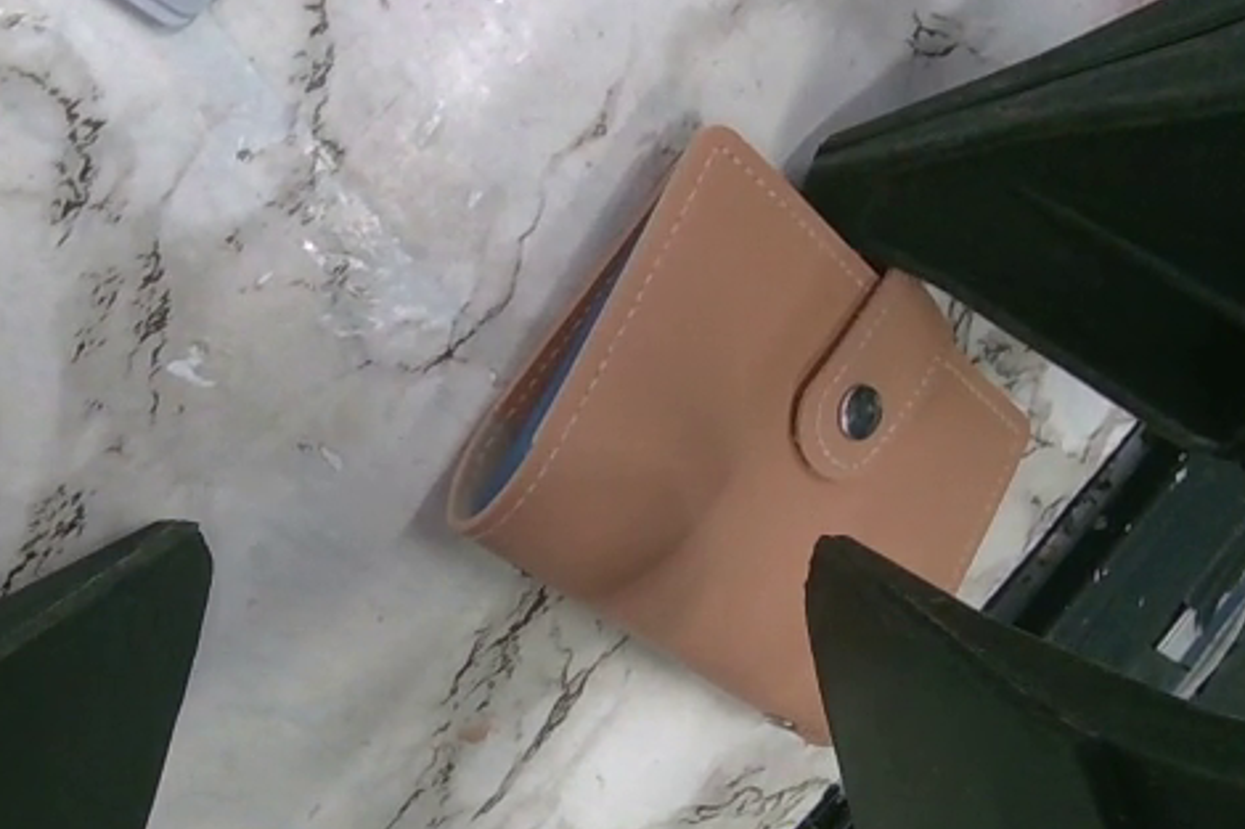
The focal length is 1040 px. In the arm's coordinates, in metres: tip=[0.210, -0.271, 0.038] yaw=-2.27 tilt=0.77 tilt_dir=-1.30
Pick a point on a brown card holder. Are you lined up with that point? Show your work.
Brown card holder: at (748, 393)
Where the gripper would land, going straight down: (467, 541)
Gap right in the image ~ 0.047 m
Gap up in the image ~ 0.019 m
Image right, in the arm's axes = (cos(yaw), sin(yaw)) = (cos(-2.27), sin(-2.27)) = (-0.644, -0.765)
Image up, in the arm's axes = (-sin(yaw), cos(yaw)) = (0.765, -0.644)
Move = gap right * image right + gap up * image up = 0.047 * (-0.644, -0.765) + 0.019 * (0.765, -0.644) = (-0.016, -0.048) m
Target = tip + move = (0.210, -0.271) + (-0.016, -0.048) = (0.194, -0.319) m
Length of the move = sqrt((-0.016)**2 + (-0.048)**2) = 0.051 m
Lined up (within 0.02 m)? 0.051 >= 0.02, so no
